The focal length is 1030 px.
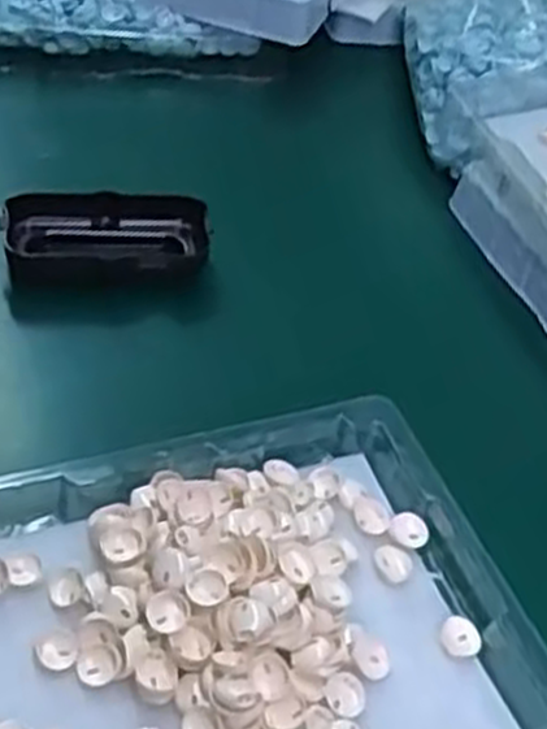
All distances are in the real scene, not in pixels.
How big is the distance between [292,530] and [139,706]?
90 mm

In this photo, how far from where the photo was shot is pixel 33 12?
26.13 inches

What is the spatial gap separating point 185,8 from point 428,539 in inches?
15.70

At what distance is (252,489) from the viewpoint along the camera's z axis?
437 mm

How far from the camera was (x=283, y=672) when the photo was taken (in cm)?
38.8

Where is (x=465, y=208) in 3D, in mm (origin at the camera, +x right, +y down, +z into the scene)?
(110, -90, 604)

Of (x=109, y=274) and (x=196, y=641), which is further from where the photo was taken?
(x=109, y=274)

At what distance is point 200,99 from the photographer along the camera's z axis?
69.2 centimetres

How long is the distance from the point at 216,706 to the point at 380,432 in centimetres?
15.0

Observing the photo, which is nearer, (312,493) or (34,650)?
(34,650)

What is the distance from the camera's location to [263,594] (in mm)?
391

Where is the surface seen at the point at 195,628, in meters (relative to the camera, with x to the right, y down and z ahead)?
(-0.029, 0.096, 0.385)

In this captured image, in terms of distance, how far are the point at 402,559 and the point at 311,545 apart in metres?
0.042

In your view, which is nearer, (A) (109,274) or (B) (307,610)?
(B) (307,610)

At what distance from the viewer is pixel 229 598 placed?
1.279 feet

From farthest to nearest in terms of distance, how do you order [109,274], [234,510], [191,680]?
1. [109,274]
2. [234,510]
3. [191,680]

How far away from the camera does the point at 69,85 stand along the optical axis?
0.674 metres

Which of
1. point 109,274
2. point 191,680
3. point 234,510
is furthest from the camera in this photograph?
point 109,274

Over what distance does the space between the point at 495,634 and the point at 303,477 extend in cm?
9.9

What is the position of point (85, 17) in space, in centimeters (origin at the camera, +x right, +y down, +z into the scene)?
(-12.5, -23.1, 66.5)

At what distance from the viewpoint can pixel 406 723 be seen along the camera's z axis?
0.390 m

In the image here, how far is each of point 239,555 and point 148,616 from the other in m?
0.041

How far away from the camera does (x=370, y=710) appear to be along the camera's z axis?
1.281 ft
